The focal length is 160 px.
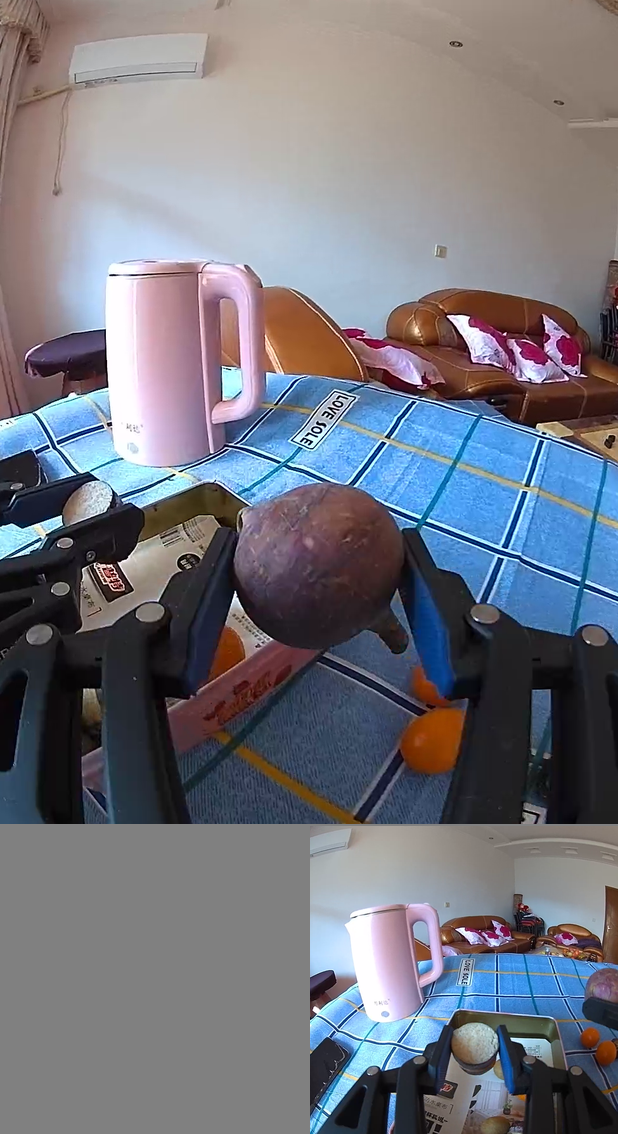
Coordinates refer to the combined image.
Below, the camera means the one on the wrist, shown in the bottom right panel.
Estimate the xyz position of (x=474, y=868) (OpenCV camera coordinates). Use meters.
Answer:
(0.184, -2.354, 2.732)

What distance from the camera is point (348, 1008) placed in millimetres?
287

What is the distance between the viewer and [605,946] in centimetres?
272.3

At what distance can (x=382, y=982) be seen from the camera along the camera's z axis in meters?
0.259

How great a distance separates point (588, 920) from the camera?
111.95 inches

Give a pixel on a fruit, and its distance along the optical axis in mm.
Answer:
(474,1049), 97 mm

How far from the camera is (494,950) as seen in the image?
7.403 feet

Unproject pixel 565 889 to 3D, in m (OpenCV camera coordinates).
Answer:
(2.553, -2.394, 2.983)

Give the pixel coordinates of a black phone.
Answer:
[316,1075]

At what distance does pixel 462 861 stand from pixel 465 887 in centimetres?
57.6

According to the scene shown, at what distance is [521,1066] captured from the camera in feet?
0.233

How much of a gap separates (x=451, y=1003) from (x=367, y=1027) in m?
0.180

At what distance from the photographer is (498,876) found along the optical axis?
3322mm

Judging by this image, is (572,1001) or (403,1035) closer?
(403,1035)

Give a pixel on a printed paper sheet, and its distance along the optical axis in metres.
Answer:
[538, 1049], 0.195 metres

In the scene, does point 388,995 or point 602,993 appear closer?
point 602,993

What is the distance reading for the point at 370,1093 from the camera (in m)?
0.047

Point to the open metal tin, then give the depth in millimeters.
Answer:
(554, 1027), 183 millimeters

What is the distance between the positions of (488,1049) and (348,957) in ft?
7.231

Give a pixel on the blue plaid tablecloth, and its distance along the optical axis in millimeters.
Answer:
(530,978), 362 millimeters

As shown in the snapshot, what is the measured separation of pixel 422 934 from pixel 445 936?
397 mm

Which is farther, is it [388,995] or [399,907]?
[388,995]
